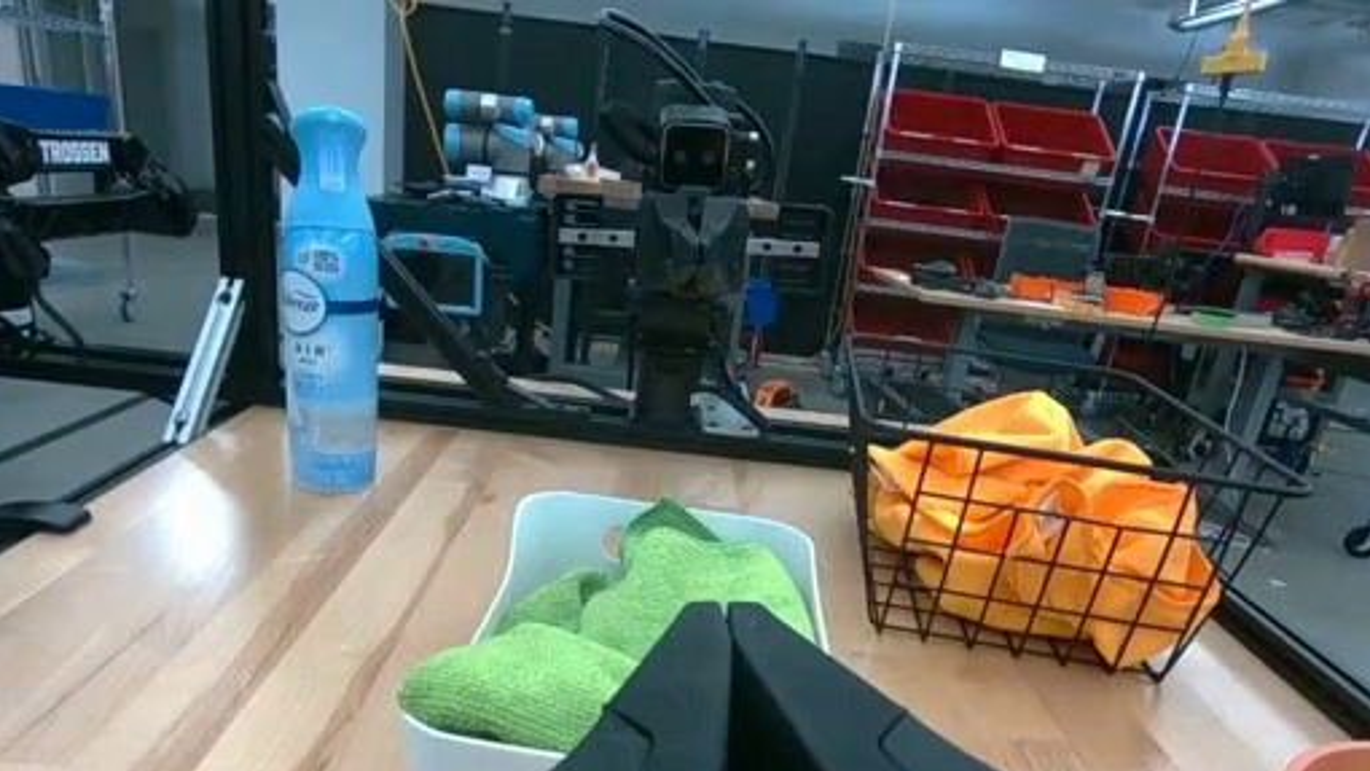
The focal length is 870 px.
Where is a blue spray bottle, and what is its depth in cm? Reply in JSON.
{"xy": [329, 286], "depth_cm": 53.8}
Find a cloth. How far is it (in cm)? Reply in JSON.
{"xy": [1051, 541], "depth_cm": 44.2}
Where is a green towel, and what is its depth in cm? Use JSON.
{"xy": [514, 689], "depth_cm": 25.0}
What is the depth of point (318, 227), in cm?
52.8
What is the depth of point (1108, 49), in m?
4.004
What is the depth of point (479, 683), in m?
0.249
